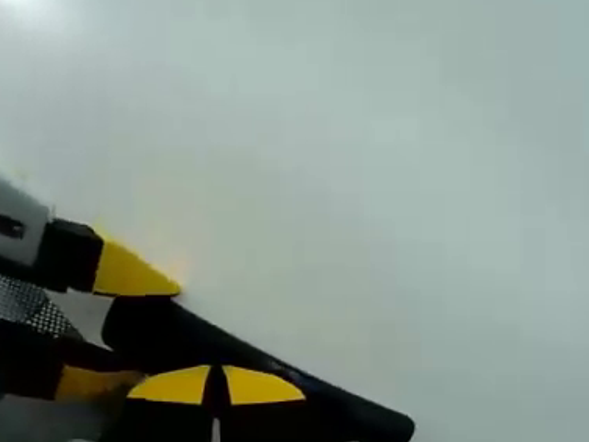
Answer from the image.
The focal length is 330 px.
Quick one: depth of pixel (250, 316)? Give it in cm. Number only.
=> 14.4
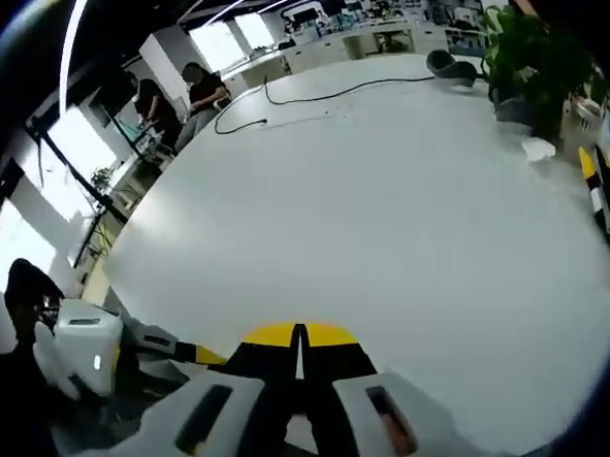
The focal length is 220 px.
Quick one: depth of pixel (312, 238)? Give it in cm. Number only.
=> 27.8
